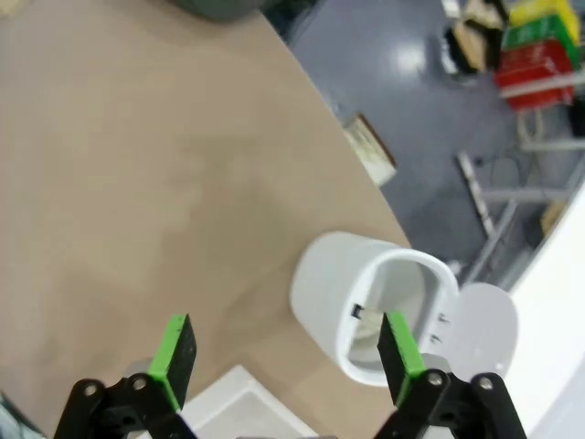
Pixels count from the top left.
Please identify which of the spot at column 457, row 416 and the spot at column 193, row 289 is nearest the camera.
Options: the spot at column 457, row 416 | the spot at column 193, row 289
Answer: the spot at column 457, row 416
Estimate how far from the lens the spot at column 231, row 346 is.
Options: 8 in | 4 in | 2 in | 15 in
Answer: 15 in
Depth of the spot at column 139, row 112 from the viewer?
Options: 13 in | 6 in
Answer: 13 in
